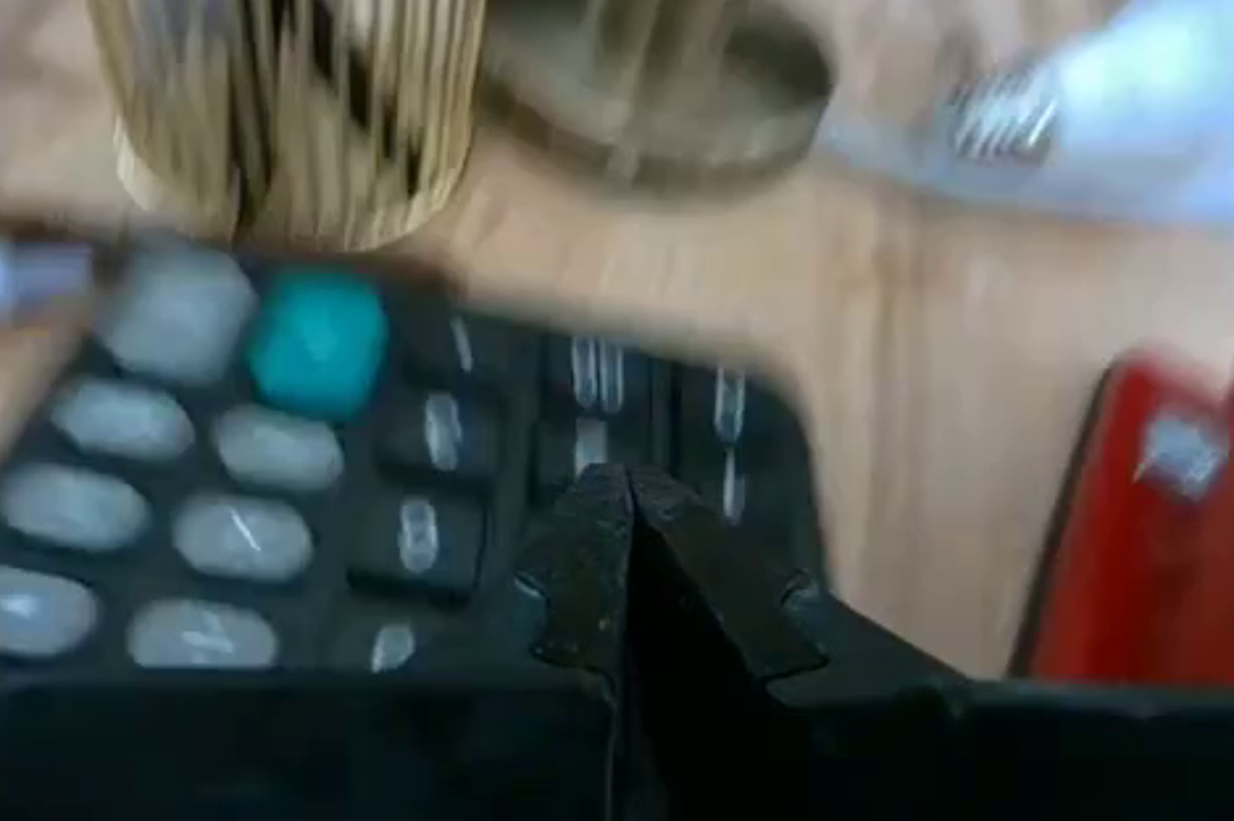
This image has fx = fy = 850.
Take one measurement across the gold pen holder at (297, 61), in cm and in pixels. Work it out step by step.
Real span ≈ 7.0 cm
Edge pixels: (103, 61), (477, 61)
Span in the image = 477 - 103 = 374 px
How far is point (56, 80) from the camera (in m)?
0.192
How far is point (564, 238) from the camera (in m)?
0.189
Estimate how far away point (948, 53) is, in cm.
26.9
